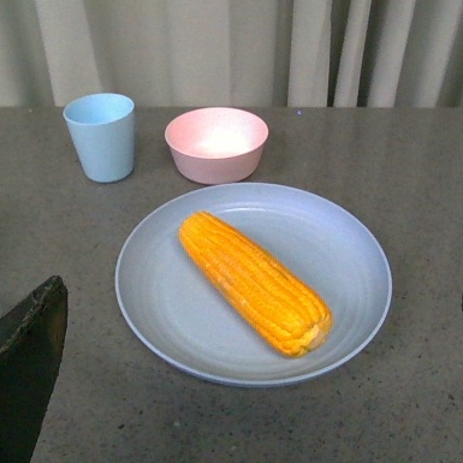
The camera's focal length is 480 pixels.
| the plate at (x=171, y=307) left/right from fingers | 2.0 inches to the left |
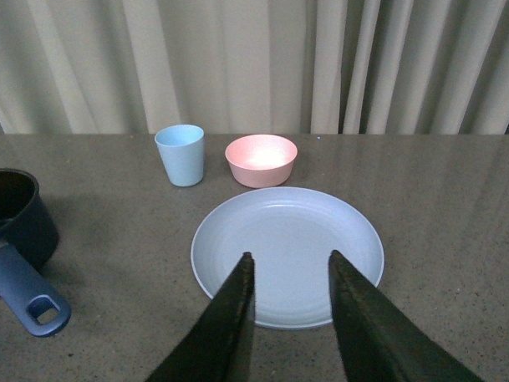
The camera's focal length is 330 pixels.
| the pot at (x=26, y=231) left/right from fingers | 11.0 inches to the left |
